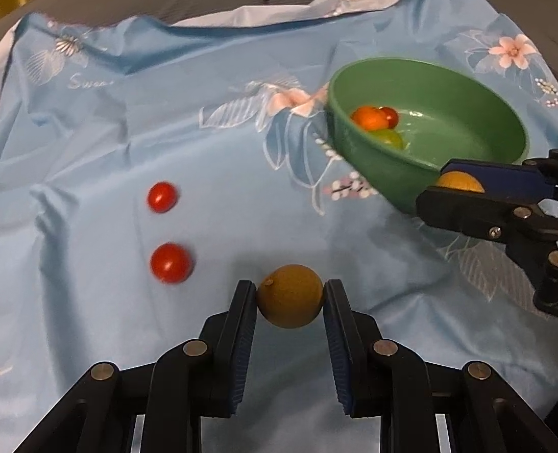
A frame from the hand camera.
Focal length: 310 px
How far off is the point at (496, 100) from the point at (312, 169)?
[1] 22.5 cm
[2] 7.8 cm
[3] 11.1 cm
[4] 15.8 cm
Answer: 1
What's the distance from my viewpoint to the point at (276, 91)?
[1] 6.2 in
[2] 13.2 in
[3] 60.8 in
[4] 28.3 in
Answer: 2
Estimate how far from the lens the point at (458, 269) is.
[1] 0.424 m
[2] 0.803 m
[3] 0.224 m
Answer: 3
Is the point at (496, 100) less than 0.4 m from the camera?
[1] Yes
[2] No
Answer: 1
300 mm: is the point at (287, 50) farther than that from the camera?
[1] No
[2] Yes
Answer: 2
